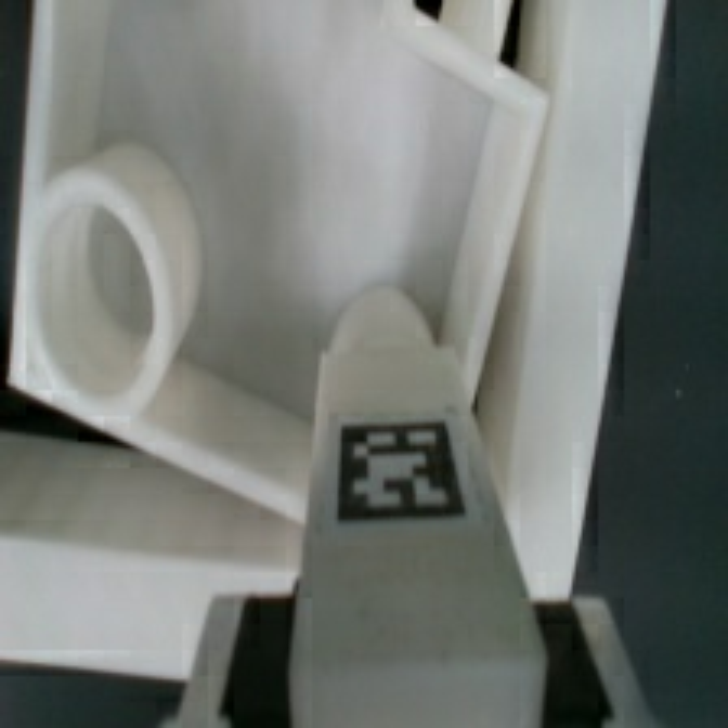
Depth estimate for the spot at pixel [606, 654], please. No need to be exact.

about 74 millimeters

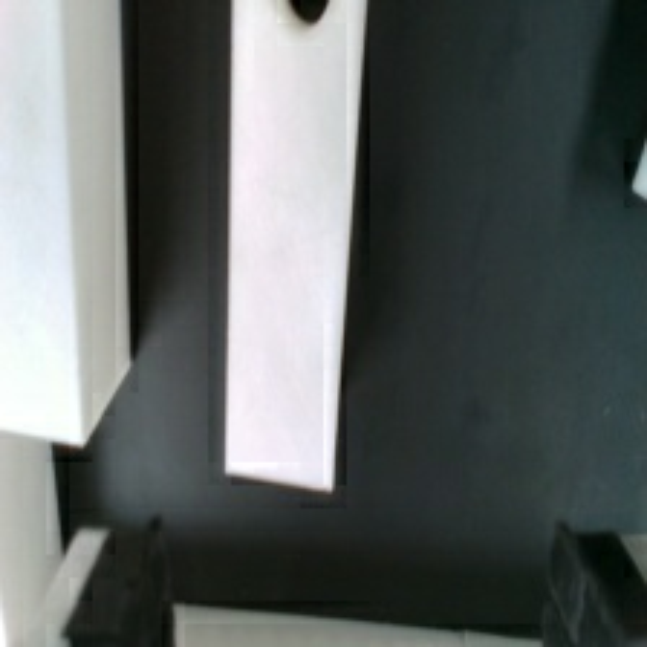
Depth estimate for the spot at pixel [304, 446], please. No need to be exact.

about 126 millimeters

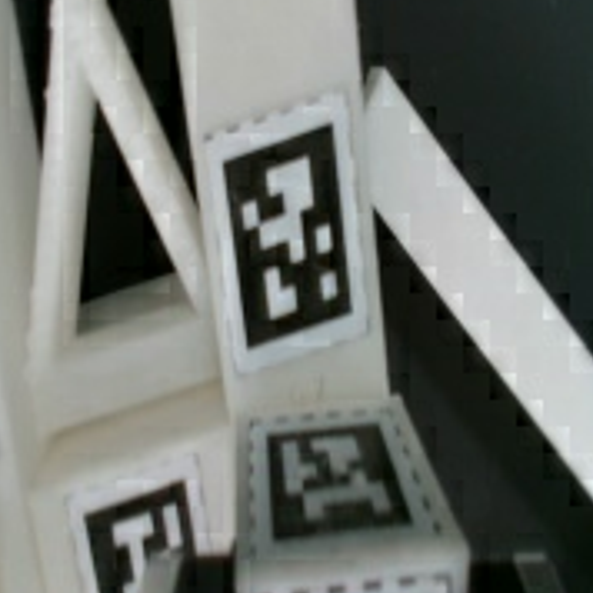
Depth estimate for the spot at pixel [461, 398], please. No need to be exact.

about 201 millimeters

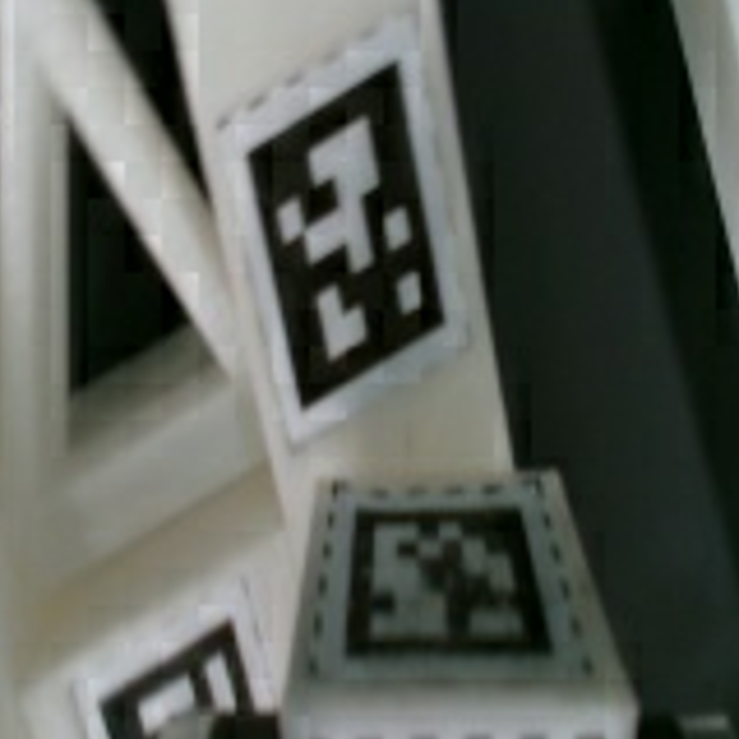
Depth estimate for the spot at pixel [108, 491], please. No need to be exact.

about 124 millimeters

